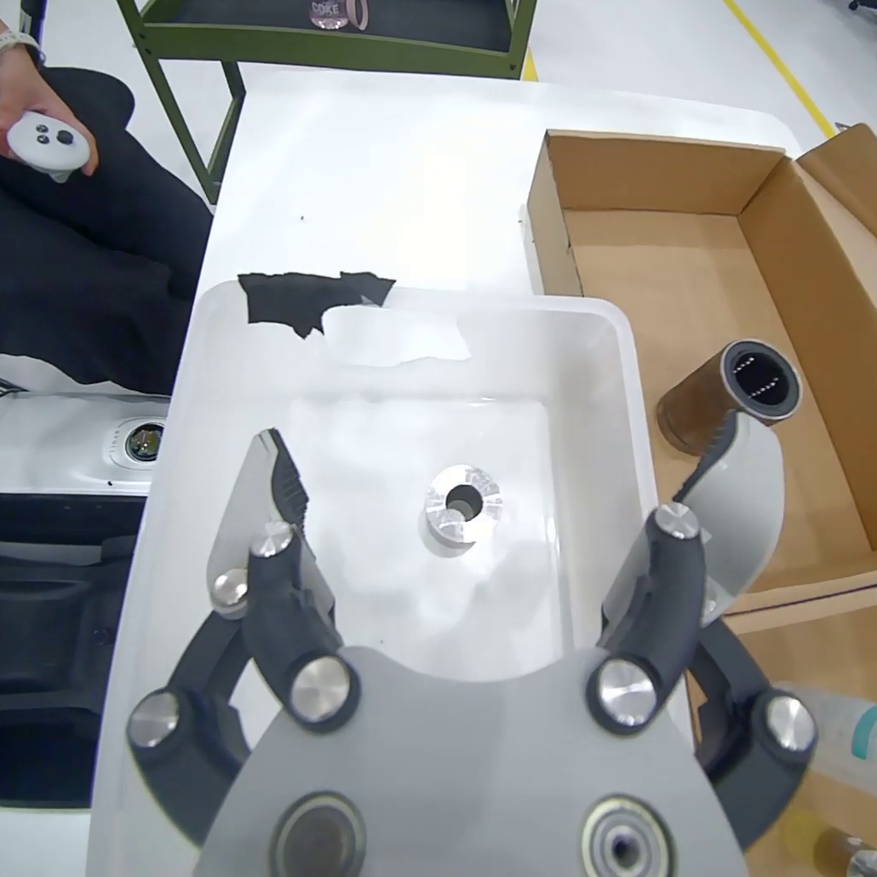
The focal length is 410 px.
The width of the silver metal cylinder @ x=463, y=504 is 4 centimeters.
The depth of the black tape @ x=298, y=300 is 18 centimeters.
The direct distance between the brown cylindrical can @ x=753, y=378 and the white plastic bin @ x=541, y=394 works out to 13 centimeters.
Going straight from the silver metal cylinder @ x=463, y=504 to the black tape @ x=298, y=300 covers 12 centimeters.
